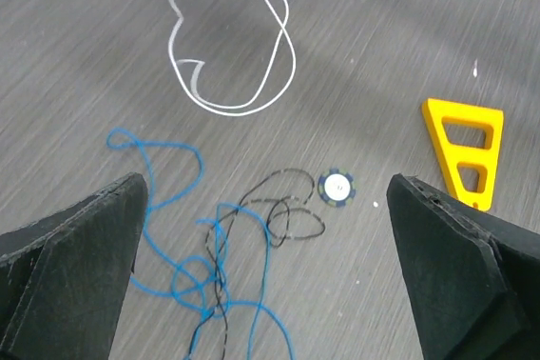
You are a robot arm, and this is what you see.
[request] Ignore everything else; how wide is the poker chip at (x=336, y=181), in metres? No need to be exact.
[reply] About 0.04 m
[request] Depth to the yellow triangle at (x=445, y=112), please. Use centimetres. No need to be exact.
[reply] About 47 cm
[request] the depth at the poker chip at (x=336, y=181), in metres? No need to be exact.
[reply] About 0.43 m
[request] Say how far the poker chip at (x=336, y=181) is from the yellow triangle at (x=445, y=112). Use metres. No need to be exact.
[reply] About 0.16 m
